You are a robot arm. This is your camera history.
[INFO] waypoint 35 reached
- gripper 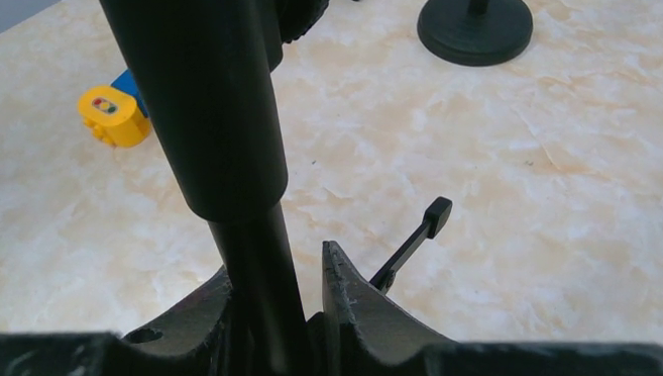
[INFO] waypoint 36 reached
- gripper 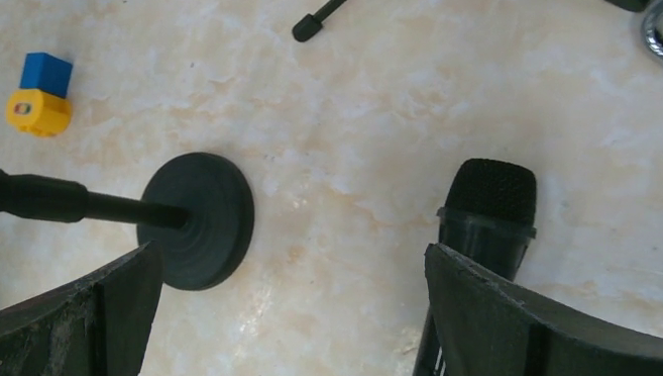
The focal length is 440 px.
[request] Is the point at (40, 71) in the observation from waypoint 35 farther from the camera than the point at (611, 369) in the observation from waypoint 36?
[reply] yes
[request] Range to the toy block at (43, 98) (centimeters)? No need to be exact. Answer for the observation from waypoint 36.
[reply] 41 cm
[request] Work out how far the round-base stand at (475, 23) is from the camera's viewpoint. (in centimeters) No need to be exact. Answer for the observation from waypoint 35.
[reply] 43 cm
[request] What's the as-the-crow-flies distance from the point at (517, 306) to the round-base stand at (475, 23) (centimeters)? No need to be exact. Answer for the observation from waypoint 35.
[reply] 27 cm
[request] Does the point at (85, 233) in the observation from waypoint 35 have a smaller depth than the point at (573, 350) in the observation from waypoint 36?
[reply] no
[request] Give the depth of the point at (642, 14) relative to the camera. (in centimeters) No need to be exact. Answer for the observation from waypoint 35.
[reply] 45 cm
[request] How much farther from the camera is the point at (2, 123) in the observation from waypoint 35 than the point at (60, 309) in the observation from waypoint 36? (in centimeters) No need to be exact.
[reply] 34 cm
